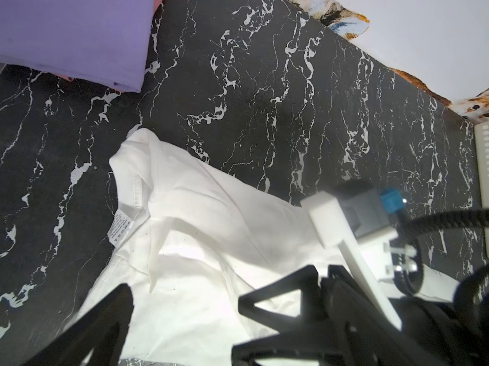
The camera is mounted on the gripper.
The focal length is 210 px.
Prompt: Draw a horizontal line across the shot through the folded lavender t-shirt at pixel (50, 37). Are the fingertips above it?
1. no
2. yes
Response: 1

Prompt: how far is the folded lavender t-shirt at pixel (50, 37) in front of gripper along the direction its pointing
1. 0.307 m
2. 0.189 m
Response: 2

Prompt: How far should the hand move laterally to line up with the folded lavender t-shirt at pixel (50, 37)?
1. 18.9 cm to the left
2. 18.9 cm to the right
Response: 1

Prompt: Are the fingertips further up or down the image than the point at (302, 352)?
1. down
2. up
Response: 2

